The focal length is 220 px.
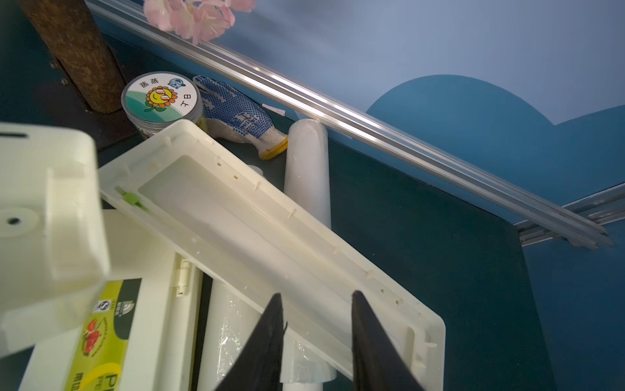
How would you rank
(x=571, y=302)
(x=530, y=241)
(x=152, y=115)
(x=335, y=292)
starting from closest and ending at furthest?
(x=335, y=292), (x=152, y=115), (x=571, y=302), (x=530, y=241)

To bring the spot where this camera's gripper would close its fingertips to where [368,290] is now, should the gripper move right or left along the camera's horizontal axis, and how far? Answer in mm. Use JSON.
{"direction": "right", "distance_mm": 62}

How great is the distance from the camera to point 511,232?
46.1 centimetres

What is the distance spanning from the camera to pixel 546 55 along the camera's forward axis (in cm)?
26.1

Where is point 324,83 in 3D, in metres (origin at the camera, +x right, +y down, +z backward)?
(0.020, -0.161, -0.371)

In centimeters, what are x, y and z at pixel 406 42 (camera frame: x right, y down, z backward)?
(12.6, -17.9, -29.4)

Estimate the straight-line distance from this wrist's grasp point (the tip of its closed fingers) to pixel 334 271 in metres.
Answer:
0.147

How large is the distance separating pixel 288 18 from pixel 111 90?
26.7 centimetres

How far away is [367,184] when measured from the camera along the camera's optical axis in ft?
1.362

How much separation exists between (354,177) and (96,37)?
0.400m

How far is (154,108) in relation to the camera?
260 mm

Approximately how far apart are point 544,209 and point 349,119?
1.239ft

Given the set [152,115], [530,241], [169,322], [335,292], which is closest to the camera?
[169,322]

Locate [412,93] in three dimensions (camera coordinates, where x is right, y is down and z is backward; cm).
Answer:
(15.6, -13.3, -34.0)

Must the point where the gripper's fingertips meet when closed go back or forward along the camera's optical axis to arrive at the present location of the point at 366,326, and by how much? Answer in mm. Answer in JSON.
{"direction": "back", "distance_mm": 21}

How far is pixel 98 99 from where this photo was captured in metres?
0.311

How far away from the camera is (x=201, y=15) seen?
0.196 metres

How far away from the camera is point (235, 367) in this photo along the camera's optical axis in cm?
6.1

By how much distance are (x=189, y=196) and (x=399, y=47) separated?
0.315 m

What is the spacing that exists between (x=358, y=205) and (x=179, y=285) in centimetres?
28.3

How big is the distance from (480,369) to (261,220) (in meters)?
0.367

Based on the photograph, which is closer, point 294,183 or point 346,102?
point 294,183

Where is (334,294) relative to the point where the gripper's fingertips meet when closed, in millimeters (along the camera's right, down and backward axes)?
(22, 54, -131)

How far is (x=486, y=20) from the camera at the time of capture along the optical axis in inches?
10.06

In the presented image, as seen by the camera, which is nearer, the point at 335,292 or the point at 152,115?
the point at 335,292

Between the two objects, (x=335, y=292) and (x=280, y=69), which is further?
(x=280, y=69)

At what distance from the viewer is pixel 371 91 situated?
357mm
